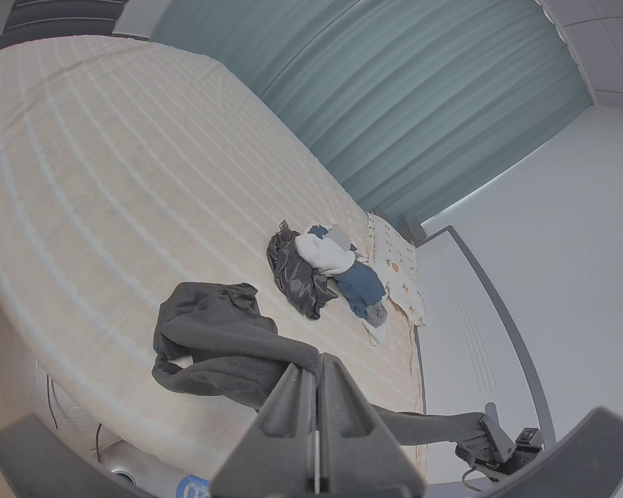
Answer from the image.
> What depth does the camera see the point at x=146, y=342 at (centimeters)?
22.4 cm
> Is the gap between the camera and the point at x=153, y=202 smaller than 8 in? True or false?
false
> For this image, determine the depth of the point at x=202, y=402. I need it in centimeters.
23.2 cm
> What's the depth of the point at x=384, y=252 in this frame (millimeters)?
970 mm
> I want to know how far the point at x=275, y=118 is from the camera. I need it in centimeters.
113.7 cm
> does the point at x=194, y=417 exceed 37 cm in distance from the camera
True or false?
false
